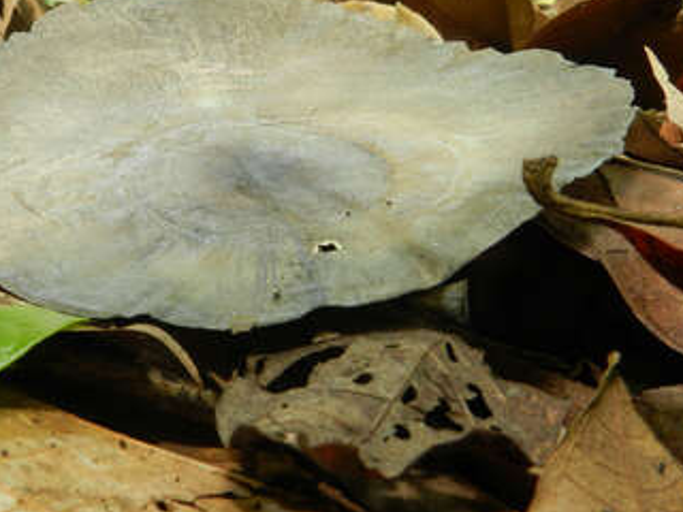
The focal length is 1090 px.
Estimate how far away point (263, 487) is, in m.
0.145
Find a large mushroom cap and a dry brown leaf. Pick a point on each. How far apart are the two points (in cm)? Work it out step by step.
Large mushroom cap: pixel (229, 158), depth ~ 18.4 cm
Dry brown leaf: pixel (383, 400), depth ~ 14.0 cm
Offset in the image plane ~ 3.8 cm
Depth offset = 18.4 - 14.0 = 4.4 cm
Straight-line distance = sqrt(offset in the image plane**2 + depth offset**2) = sqrt(3.8**2 + 4.4**2) = 5.8 cm
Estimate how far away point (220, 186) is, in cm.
17.6
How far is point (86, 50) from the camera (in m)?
0.223
